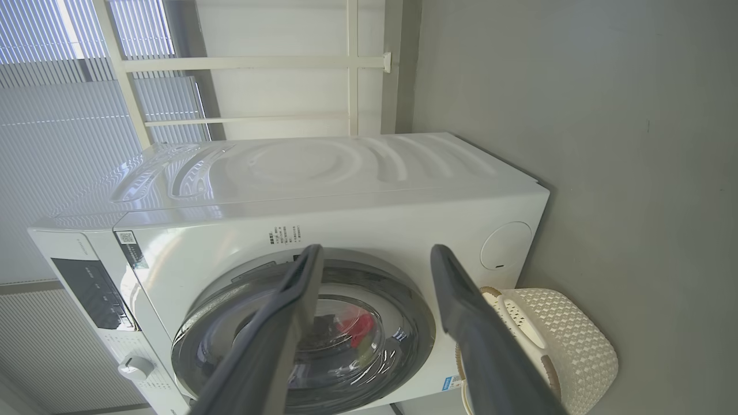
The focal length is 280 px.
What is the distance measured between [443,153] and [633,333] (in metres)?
0.43

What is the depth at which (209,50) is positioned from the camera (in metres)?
0.96

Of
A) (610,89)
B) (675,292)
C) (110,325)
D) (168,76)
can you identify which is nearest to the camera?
(675,292)

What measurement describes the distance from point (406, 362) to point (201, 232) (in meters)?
0.45

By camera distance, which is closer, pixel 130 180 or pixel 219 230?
pixel 219 230

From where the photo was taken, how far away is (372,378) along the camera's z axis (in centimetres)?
60.0

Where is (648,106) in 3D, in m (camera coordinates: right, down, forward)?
(0.346, -0.124, 0.335)

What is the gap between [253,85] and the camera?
1.01 meters

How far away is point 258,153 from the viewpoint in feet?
1.95

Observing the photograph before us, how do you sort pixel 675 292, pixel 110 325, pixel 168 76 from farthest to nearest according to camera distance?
pixel 168 76, pixel 110 325, pixel 675 292

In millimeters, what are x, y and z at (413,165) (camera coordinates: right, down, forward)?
(90, -80, 554)

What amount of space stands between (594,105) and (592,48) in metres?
0.08

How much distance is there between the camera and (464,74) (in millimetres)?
720

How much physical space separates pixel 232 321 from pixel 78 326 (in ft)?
6.83

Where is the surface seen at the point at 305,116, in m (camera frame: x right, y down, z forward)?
(-0.235, -0.340, 1.074)

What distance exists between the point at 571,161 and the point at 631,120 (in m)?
0.11

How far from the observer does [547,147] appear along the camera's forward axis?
0.50m

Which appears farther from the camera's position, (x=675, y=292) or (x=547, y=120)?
(x=547, y=120)

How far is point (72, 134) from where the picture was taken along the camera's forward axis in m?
1.03

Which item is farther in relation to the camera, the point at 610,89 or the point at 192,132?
the point at 192,132

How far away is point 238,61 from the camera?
94.2cm

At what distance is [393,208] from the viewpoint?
421mm

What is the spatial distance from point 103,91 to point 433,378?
56.12 inches
